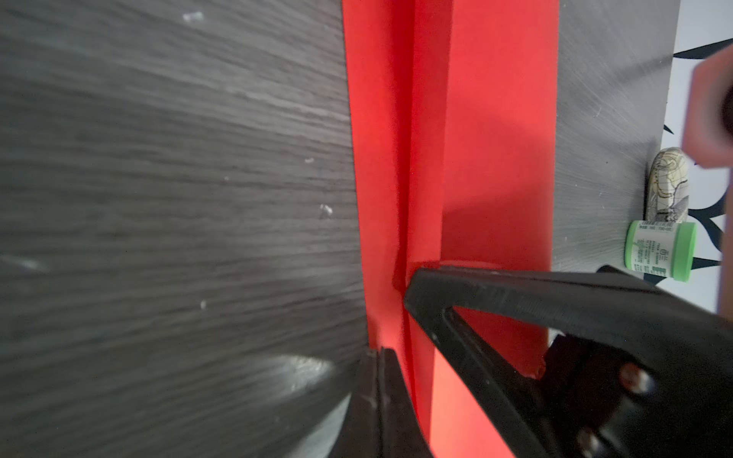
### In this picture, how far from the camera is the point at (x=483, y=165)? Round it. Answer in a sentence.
It's 10cm away.

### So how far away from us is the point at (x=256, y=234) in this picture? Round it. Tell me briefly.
Somewhere near 6cm.

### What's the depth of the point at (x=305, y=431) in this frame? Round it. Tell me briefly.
Approximately 8cm.

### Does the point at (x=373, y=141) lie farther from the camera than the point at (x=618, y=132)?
nope

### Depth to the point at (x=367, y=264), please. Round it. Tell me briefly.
About 8cm.

